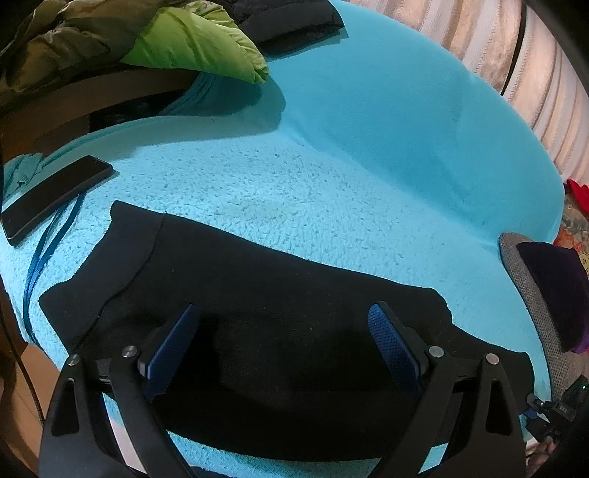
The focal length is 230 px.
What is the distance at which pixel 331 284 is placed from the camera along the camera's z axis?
6.24 inches

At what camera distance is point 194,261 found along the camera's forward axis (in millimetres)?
139

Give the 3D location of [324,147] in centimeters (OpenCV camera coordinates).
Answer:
(10.2, -23.3, 53.0)

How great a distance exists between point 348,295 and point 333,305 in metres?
0.018

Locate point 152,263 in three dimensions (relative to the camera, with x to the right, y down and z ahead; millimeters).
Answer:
(-86, 15, 130)

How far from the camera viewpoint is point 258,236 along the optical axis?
8.41 inches

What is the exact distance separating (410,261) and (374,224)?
0.076m

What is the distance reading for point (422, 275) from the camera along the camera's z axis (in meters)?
0.264

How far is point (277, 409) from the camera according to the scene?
0.092 m

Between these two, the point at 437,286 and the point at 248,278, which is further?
the point at 437,286

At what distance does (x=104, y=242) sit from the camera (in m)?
0.129

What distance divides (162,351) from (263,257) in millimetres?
101

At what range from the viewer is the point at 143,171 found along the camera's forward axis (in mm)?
233

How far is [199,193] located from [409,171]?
1.721ft

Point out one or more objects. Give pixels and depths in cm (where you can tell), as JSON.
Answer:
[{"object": "black phone", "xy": [55, 195]}, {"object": "blue strap", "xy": [48, 250]}, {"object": "grey cushion", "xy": [530, 294]}, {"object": "turquoise fleece blanket", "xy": [313, 191], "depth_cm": 32.7}]

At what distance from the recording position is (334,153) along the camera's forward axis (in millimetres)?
529

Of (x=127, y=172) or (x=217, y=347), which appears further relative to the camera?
(x=127, y=172)
